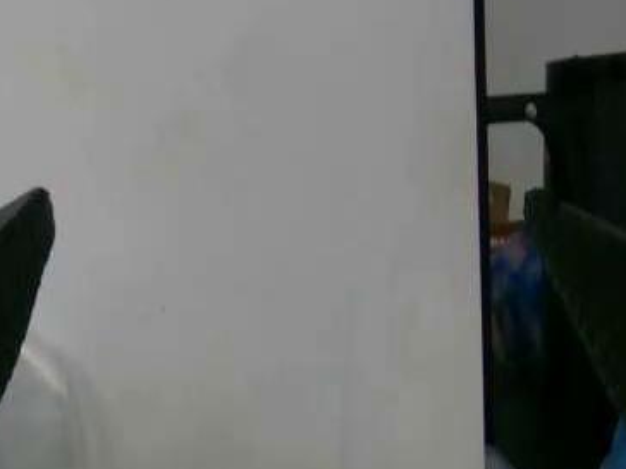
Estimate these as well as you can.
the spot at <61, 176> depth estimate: 43 centimeters.
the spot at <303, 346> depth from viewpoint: 48 centimeters.
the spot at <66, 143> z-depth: 43 centimeters.
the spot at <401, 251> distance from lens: 49 centimeters.
